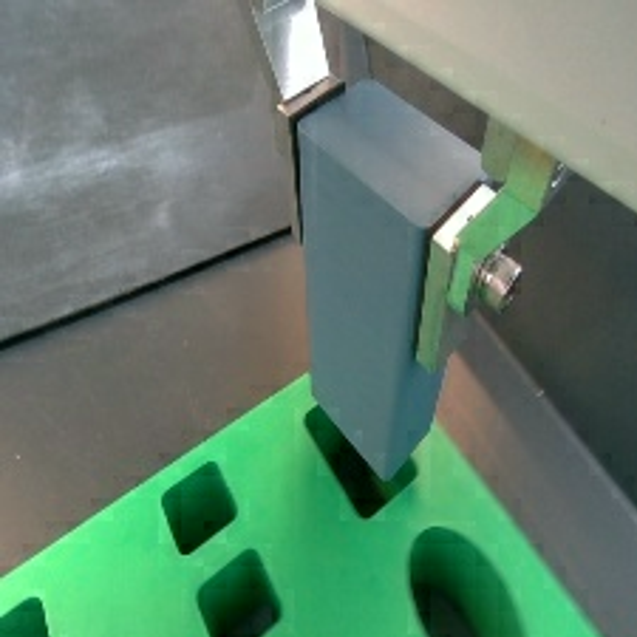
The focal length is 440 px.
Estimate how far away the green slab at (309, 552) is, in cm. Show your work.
Real size: about 20.5 cm
Opposite edges: (46, 552), (533, 552)
Apparent size = 533 - 46 = 487 px
Depth = focal length * real size / apparent size = 440 * 20.5 / 487 = 18.5 cm
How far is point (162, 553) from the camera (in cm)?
18.3
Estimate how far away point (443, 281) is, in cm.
11.3
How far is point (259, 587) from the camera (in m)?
0.21
